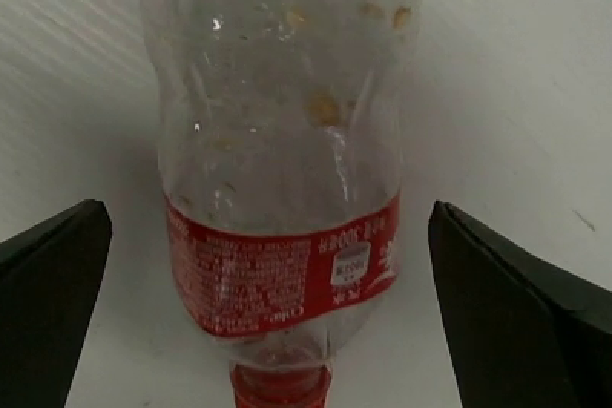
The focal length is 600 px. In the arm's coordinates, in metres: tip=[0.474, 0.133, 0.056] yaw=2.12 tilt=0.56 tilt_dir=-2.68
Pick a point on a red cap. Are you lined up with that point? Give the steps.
Red cap: pixel (281, 402)
Going straight down, the gripper lands at: (267, 214)
Gap right in the image ≈ 0.004 m
Gap up in the image ≈ -0.068 m
Image right, in the arm's axes = (cos(yaw), sin(yaw)) = (cos(2.12), sin(2.12)) = (-0.522, 0.853)
Image up, in the arm's axes = (-sin(yaw), cos(yaw)) = (-0.853, -0.522)
Move = gap right · image right + gap up · image up = 0.004 · (-0.522, 0.853) + (-0.068) · (-0.853, -0.522) = (0.056, 0.039) m
Goal = tip + move = (0.474, 0.133) + (0.056, 0.039) = (0.530, 0.172) m
Distance to move = √(0.056² + 0.039²) = 0.068 m
Lined up (within 0.02 m)? 0.068 ≥ 0.02, so no
